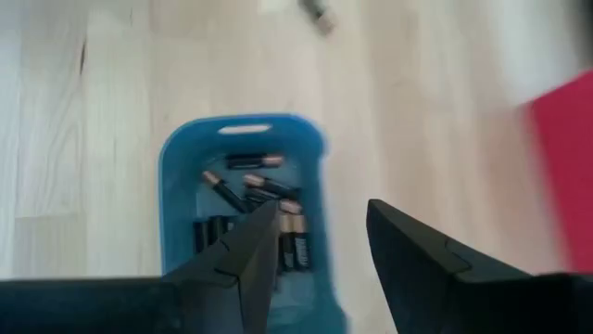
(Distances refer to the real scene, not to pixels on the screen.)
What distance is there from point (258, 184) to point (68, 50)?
190 mm

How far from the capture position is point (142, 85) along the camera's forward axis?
247mm

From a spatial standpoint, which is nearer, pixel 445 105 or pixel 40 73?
pixel 40 73

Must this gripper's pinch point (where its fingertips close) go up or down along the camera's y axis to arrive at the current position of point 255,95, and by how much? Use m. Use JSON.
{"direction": "up", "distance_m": 0.080}

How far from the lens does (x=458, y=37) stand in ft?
0.984

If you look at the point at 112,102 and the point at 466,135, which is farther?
the point at 466,135

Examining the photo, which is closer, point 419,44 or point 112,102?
point 112,102

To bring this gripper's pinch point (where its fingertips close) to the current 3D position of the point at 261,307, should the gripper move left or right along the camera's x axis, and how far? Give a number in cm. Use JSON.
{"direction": "left", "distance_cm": 1.9}

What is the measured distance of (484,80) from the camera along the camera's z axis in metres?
0.296

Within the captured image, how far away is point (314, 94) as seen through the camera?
0.268m

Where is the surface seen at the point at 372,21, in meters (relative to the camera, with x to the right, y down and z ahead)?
(0.073, -0.139, 0.289)

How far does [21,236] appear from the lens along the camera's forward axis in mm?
216

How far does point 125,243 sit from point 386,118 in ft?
0.780

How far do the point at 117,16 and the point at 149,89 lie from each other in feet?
0.236

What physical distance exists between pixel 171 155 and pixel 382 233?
139 millimetres

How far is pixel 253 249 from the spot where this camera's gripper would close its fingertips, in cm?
4.5

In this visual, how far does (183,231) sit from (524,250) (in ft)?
0.955

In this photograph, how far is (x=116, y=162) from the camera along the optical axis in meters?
0.234

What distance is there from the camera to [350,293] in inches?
9.55

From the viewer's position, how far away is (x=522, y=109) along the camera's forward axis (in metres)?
0.296

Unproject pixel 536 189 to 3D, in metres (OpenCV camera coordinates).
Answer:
(0.227, 0.021, 0.282)

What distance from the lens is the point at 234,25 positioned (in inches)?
10.56

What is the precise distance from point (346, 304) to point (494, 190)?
0.560 feet

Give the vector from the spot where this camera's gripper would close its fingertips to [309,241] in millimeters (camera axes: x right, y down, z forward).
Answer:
(0, 38, 120)

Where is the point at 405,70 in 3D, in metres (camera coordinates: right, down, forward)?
(0.104, -0.091, 0.285)
